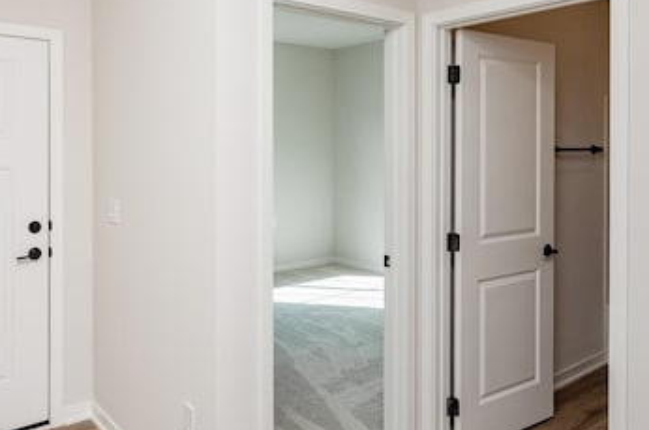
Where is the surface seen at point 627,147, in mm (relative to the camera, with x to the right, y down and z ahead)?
(1060, -246, 2072)

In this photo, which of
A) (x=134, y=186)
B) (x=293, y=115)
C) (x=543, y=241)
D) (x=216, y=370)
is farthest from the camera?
(x=293, y=115)

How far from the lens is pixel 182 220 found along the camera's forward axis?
2.26 m

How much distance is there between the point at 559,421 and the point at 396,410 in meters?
1.04

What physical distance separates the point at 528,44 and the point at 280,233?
4536 millimetres

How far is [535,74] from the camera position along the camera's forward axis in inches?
120

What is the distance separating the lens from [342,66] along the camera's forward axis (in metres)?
7.28

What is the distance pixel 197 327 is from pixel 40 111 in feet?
5.12

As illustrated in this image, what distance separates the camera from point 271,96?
7.23ft

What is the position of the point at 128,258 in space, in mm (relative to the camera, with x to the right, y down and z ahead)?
(-967, 208, 2708)

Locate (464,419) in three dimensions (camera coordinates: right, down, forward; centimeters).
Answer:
(66, 98, 289)

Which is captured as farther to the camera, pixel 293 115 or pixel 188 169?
pixel 293 115

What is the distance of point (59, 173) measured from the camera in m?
2.93

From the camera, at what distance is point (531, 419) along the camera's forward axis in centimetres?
318

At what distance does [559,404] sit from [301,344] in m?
1.83

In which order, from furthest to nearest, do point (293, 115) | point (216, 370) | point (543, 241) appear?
point (293, 115) > point (543, 241) > point (216, 370)

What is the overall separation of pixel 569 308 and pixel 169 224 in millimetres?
2617

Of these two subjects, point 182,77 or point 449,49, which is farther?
point 449,49

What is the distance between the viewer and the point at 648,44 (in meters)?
1.99

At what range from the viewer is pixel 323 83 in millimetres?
7335

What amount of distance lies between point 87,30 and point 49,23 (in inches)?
7.8

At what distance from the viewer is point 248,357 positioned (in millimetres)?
2197

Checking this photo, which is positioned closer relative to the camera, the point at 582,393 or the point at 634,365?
the point at 634,365
